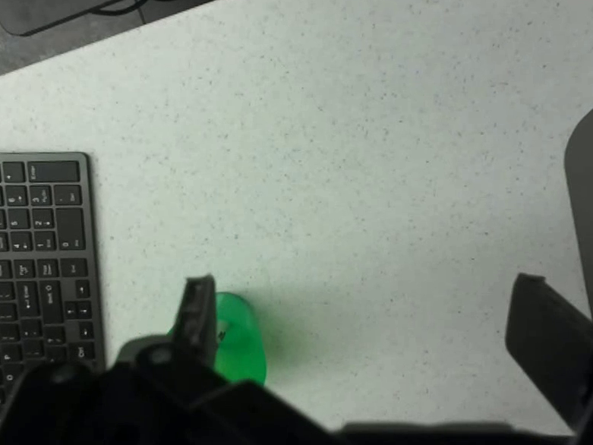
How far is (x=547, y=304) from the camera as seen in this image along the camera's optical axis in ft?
0.477

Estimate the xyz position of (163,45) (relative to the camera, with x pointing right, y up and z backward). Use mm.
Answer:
(-100, 133, -411)

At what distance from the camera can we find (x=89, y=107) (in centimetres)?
42.2

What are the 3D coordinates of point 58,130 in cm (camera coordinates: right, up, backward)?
(-18.8, 7.3, -42.7)

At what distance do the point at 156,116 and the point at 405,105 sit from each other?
188 millimetres

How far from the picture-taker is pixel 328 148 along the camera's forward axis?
0.429 metres

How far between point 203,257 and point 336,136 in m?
0.144

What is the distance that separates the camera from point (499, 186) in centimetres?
43.6

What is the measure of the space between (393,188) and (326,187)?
5.2 cm

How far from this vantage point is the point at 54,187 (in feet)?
1.398

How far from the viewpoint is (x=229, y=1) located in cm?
40.4

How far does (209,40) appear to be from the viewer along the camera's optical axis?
41.1 cm

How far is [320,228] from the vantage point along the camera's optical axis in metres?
0.444

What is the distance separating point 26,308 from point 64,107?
6.71 inches
